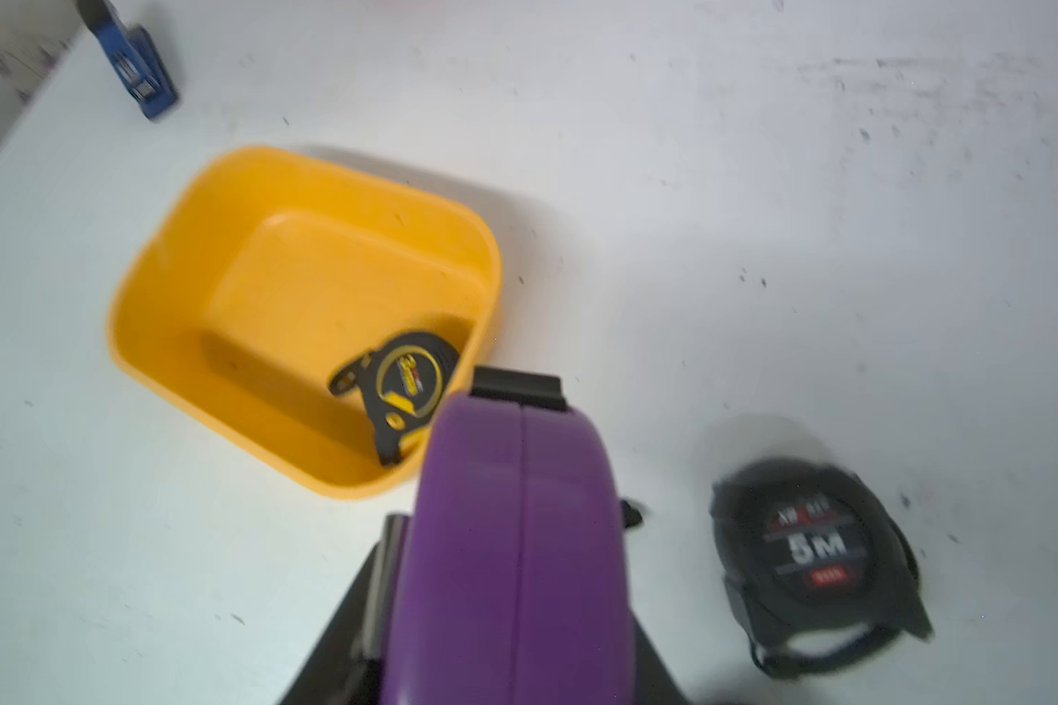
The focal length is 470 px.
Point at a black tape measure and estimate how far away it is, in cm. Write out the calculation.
Position in the image: (817, 554)
Edges: (782, 458), (850, 664)
Size in the image = sqrt((850 - 782)^2 + (664 - 458)^2) = 217 px
Physical size: about 9.2 cm
Depth = focal length * physical size / size in the image = 470 * 9.2 / 217 = 19.9 cm
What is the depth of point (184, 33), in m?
0.52
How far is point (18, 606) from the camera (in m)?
0.31
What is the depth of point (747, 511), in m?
0.21
